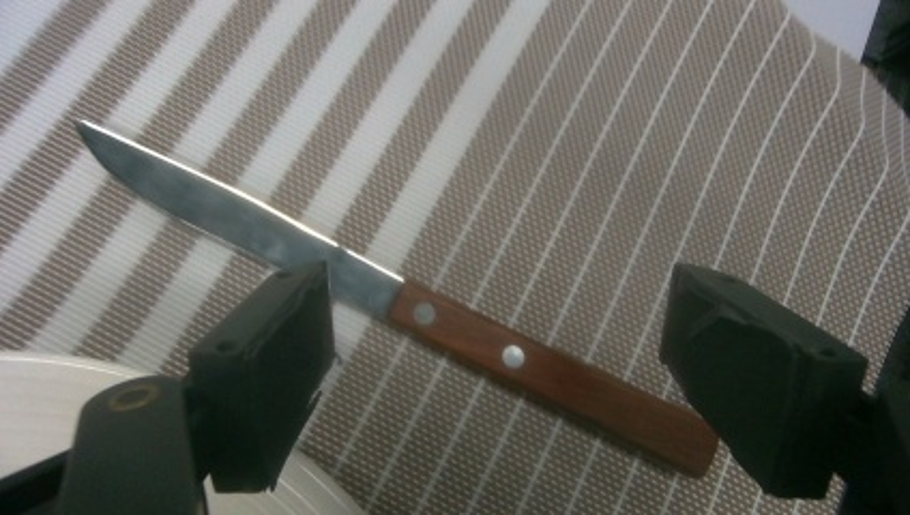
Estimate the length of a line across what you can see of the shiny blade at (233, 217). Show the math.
Actual span ≈ 10.7 cm
Opposite edges: (87, 143), (393, 298)
Span in the image = √((393 - 87)² + (298 - 143)²) = 343 px
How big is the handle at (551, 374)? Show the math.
Actual span ≈ 10.5 cm
Opposite edges: (396, 298), (714, 454)
Span in the image = √((714 - 396)² + (454 - 298)²) = 354 px
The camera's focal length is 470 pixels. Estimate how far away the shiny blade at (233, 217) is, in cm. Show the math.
Distance = focal length · actual span / span in the image = 470 · 10.7 / 343 = 14.7 cm
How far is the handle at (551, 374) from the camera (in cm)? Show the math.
Distance = focal length · actual span / span in the image = 470 · 10.5 / 354 = 13.9 cm
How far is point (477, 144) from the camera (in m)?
0.157
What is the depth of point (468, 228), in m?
0.151
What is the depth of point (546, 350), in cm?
13.8
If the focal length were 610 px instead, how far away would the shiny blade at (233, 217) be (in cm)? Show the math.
Distance = focal length · actual span / span in the image = 610 · 10.7 / 343 = 19.0 cm
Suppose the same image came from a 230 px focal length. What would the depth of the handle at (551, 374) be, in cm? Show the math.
Distance = focal length · actual span / span in the image = 230 · 10.5 / 354 = 6.8 cm
